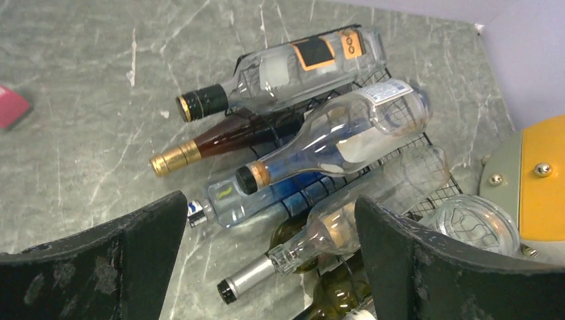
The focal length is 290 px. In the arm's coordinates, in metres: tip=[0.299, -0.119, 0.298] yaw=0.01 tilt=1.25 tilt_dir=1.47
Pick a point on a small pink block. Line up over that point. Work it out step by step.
Small pink block: at (14, 106)
Spot straight below the gripper: (210, 238)
Error right in the picture ≈ -0.258 m
Error up in the picture ≈ 0.147 m
Picture right, in the arm's axes = (cos(yaw), sin(yaw)) = (cos(0.01), sin(0.01)) = (1.000, 0.010)
Picture up, in the arm's axes = (-sin(yaw), cos(yaw)) = (-0.010, 1.000)
Move = error right × picture right + error up × picture up = -0.258 × (1.000, 0.010) + 0.147 × (-0.010, 1.000) = (-0.259, 0.144) m
New position = tip + move = (0.299, -0.119) + (-0.259, 0.144) = (0.040, 0.025) m
Distance to move = √((-0.259)² + 0.144²) = 0.296 m
Lined up before moving (within 0.02 m)? 0.296 ≥ 0.02, so no
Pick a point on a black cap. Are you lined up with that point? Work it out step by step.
Black cap: at (224, 290)
Spot straight below the gripper: (210, 238)
Error right in the picture ≈ 0.014 m
Error up in the picture ≈ -0.062 m
Picture right, in the arm's axes = (cos(yaw), sin(yaw)) = (cos(0.01), sin(0.01)) = (1.000, 0.010)
Picture up, in the arm's axes = (-sin(yaw), cos(yaw)) = (-0.010, 1.000)
Move = error right × picture right + error up × picture up = 0.014 × (1.000, 0.010) + (-0.062) × (-0.010, 1.000) = (0.015, -0.062) m
New position = tip + move = (0.299, -0.119) + (0.015, -0.062) = (0.314, -0.181) m
Distance to move = √(0.015² + (-0.062)²) = 0.064 m
Lined up (within 0.02 m)? 0.064 ≥ 0.02, so no
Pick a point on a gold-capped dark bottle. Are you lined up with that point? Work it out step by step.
Gold-capped dark bottle: at (244, 130)
Spot straight below the gripper: (210, 238)
Error right in the picture ≈ 0.025 m
Error up in the picture ≈ 0.145 m
Picture right, in the arm's axes = (cos(yaw), sin(yaw)) = (cos(0.01), sin(0.01)) = (1.000, 0.010)
Picture up, in the arm's axes = (-sin(yaw), cos(yaw)) = (-0.010, 1.000)
Move = error right × picture right + error up × picture up = 0.025 × (1.000, 0.010) + 0.145 × (-0.010, 1.000) = (0.024, 0.145) m
New position = tip + move = (0.299, -0.119) + (0.024, 0.145) = (0.323, 0.026) m
Distance to move = √(0.024² + 0.145²) = 0.147 m
Lined up (within 0.02 m)? 0.147 ≥ 0.02, so no
